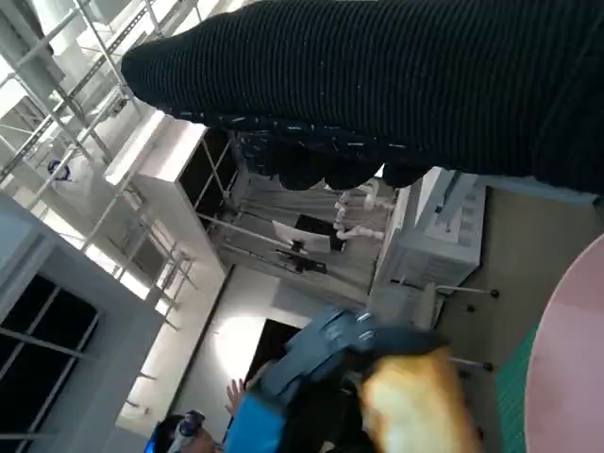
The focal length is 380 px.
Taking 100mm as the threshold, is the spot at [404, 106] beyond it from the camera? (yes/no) no
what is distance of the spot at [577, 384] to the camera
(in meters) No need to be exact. It's about 0.24m away.
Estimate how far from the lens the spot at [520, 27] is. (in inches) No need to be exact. About 3in.
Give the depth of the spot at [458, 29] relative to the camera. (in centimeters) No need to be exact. 8cm from the camera.
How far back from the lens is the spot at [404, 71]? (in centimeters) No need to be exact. I'd estimate 8cm.
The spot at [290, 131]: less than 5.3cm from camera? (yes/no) no
